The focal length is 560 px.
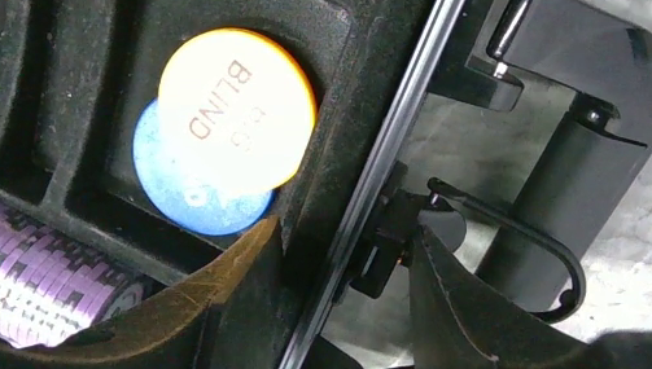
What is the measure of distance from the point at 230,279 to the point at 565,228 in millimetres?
91

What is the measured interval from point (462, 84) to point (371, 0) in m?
0.027

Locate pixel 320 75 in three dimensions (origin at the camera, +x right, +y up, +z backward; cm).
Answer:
(-0.1, 3.0, -15.6)

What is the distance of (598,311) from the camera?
0.561 feet

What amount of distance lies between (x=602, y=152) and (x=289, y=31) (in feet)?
0.289

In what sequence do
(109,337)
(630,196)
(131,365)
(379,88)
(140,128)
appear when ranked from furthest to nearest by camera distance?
(140,128) > (630,196) > (379,88) > (109,337) > (131,365)

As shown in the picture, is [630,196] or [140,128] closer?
[630,196]

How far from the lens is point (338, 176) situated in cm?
13.0

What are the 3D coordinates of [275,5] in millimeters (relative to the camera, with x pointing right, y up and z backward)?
(-14, 49, -154)

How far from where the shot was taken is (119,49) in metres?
0.173

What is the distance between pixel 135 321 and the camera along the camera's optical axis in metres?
0.084

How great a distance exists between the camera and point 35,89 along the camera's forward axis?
0.185m

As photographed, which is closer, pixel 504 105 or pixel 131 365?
pixel 131 365

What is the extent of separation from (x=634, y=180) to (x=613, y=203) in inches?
0.65

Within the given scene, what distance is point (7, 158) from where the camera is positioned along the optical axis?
0.187m

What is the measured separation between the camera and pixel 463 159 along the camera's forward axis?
0.166 metres

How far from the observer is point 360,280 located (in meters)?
0.141

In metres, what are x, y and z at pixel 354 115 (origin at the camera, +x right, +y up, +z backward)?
(0.006, 0.015, -0.124)

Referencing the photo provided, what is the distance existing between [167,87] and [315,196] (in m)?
0.062

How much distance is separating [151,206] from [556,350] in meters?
0.148

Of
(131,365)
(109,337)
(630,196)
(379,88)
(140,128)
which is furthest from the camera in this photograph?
(140,128)

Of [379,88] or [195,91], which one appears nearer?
[379,88]

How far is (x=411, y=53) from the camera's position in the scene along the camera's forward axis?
0.377ft
